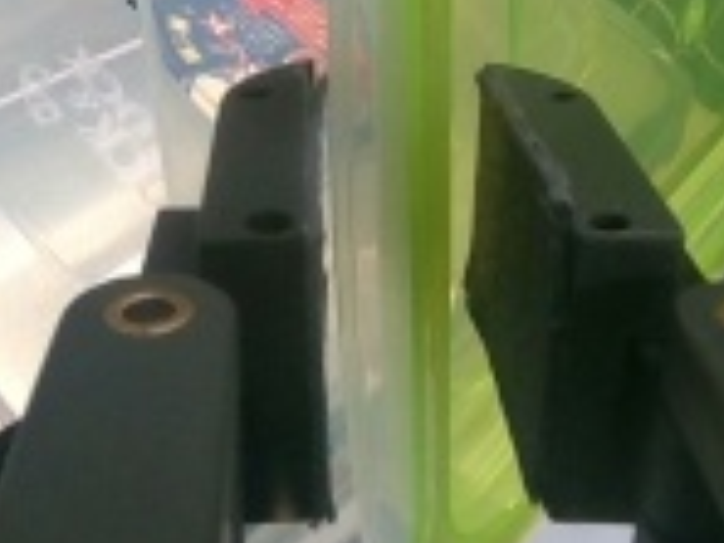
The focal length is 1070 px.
Operator: Depth of the point at <604, 7> from the viewer?
Robot: Maybe 18.9 cm.
Operator: The point at <687, 511> is less than 4 cm from camera, true?
Robot: No.
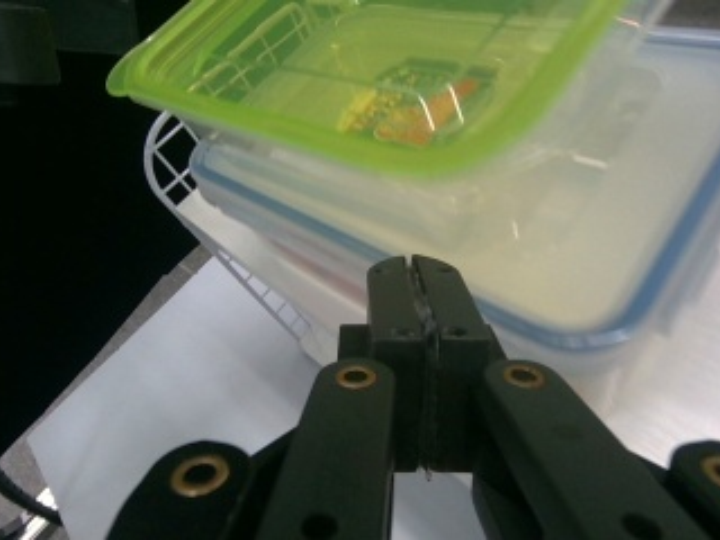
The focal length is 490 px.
Operator: Depth of the point at <381, 34> from the viewer?
Robot: Maybe 21.6 cm.
Operator: The point at <250, 390> is less than 100 cm from camera, true?
Robot: Yes.
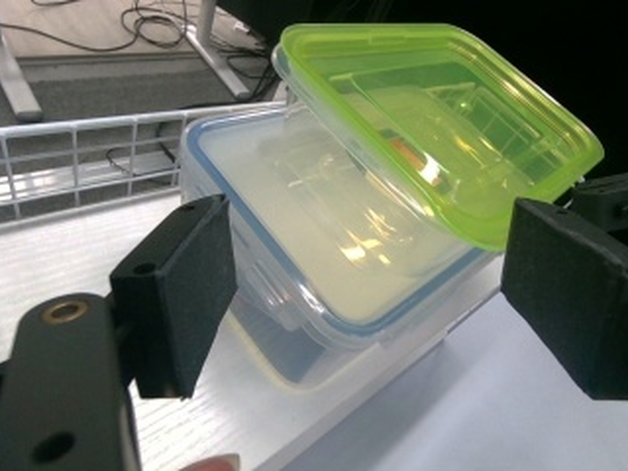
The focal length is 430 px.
Operator: Depth of the point at <95, 263> from the viewer?
Robot: Maybe 20.9 cm.
Operator: The point at <309, 409> is less than 7.8 cm from camera, true?
Robot: No.
